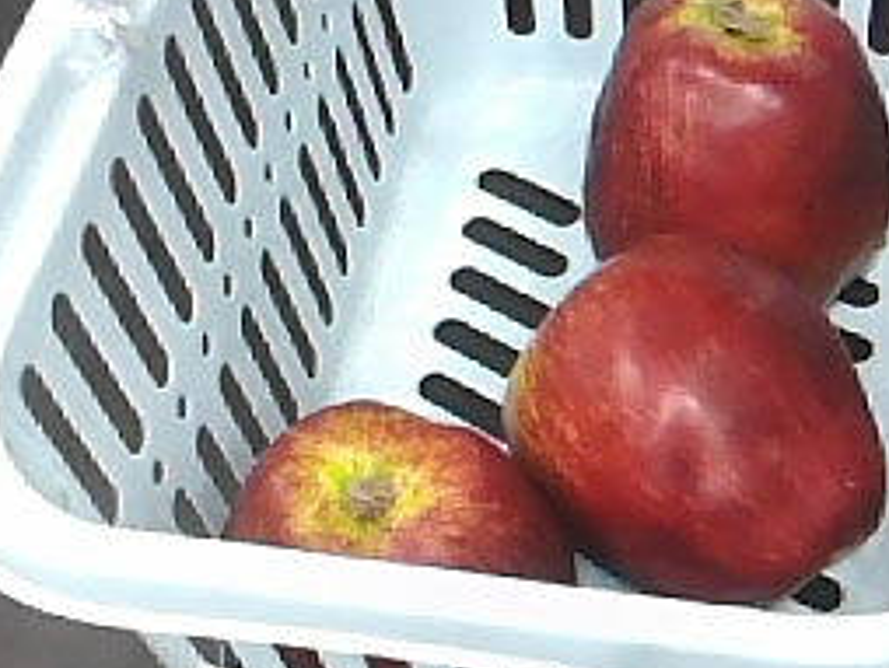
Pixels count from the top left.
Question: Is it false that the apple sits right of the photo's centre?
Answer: no

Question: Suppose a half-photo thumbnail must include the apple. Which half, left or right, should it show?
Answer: right

